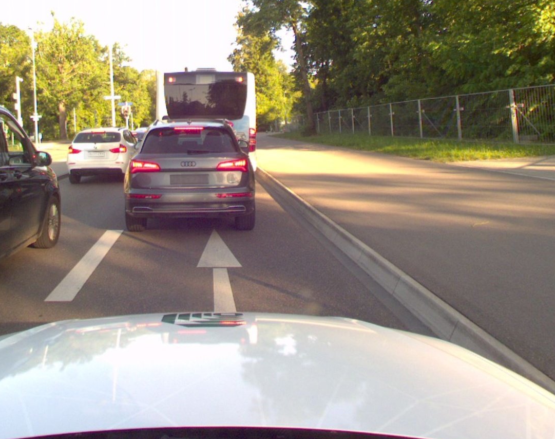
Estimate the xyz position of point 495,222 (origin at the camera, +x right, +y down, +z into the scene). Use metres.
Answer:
(2.64, -0.03, 6.83)

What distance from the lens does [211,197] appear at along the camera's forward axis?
6616 mm

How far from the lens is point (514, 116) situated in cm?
1732

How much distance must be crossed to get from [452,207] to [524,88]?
12.7 meters

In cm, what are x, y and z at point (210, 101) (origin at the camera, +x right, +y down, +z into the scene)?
(-168, -288, 1202)

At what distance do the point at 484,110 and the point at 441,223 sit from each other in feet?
61.7

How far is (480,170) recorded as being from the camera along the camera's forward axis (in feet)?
40.5

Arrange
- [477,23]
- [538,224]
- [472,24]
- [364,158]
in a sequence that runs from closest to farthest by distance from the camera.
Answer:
[538,224] → [364,158] → [472,24] → [477,23]

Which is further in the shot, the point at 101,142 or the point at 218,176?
the point at 101,142

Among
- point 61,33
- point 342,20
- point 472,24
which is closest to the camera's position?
point 472,24

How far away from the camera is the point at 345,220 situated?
284 inches

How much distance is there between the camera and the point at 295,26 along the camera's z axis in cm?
3815

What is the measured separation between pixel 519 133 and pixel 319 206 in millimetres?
11672

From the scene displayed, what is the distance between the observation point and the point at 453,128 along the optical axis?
23.4m

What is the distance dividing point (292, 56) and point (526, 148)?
3616 cm

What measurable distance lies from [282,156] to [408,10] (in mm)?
13845

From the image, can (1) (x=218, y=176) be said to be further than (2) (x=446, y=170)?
No

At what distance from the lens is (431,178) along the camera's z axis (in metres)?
11.4

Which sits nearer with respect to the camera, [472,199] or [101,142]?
[472,199]

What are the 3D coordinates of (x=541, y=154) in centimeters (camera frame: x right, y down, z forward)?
(727, -192, 1530)

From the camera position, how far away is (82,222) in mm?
7793

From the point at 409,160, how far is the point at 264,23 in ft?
80.0

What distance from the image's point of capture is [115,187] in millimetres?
12287
